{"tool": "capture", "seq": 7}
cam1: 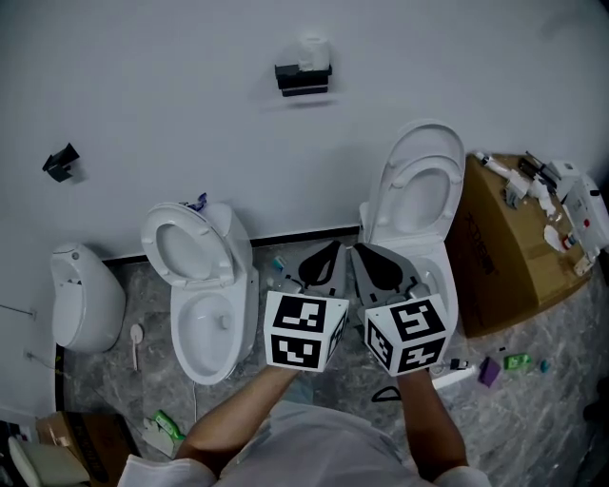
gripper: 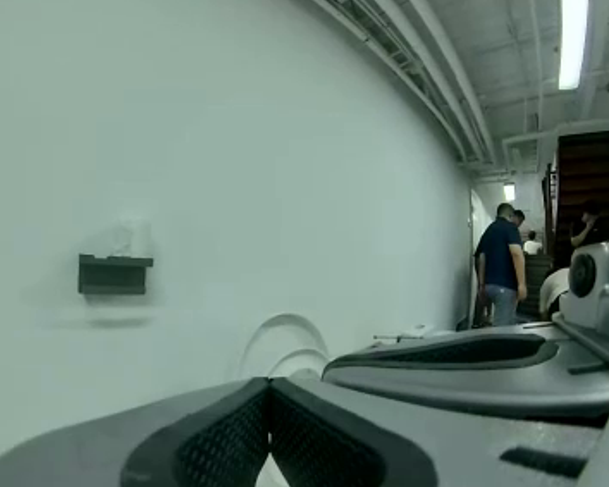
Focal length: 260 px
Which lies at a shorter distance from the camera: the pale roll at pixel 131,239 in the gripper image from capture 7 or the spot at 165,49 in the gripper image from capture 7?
the pale roll at pixel 131,239 in the gripper image from capture 7
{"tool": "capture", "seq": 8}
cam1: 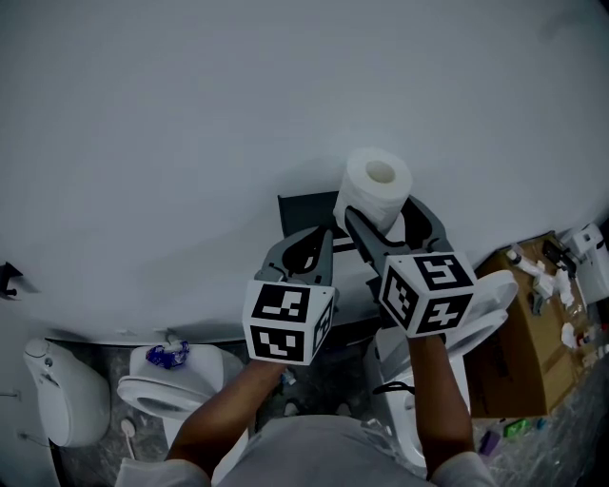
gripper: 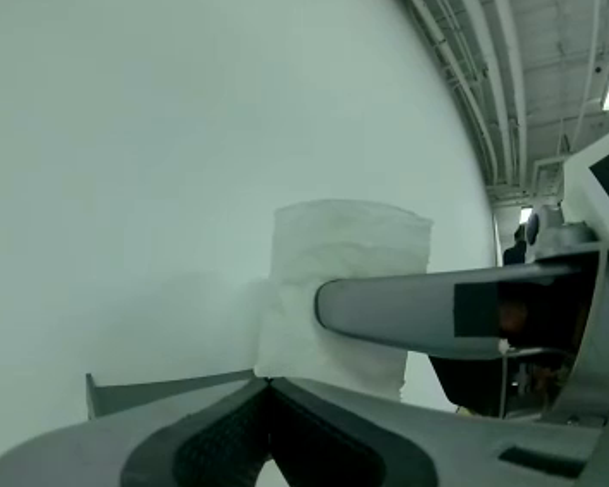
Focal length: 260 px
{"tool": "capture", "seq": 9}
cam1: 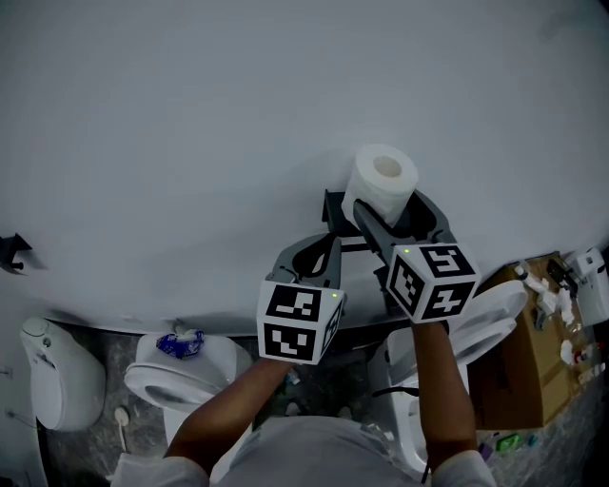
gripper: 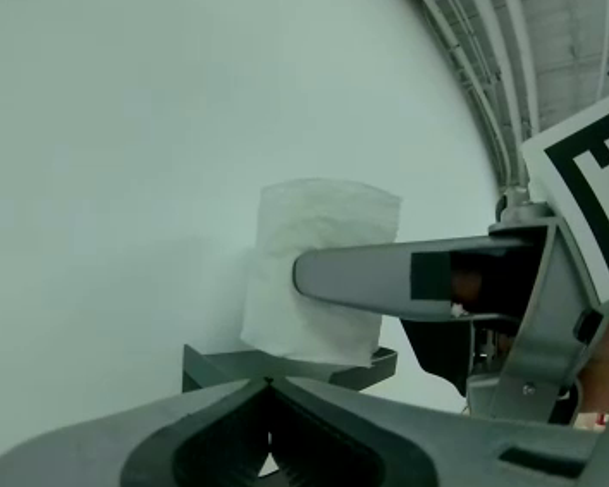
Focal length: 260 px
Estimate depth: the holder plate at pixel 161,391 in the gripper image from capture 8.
about 142 mm
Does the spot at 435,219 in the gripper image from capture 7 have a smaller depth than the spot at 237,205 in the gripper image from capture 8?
no
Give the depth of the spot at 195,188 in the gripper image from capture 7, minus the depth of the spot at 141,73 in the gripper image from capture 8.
573 mm
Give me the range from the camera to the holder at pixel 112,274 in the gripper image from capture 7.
about 546 mm
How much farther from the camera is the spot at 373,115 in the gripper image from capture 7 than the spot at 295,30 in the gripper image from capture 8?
1262 mm
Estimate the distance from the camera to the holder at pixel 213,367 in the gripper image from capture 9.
about 151 mm
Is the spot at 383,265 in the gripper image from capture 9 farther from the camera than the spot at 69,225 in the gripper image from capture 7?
no
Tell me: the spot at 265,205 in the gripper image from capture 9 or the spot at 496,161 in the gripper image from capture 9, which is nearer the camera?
the spot at 265,205 in the gripper image from capture 9
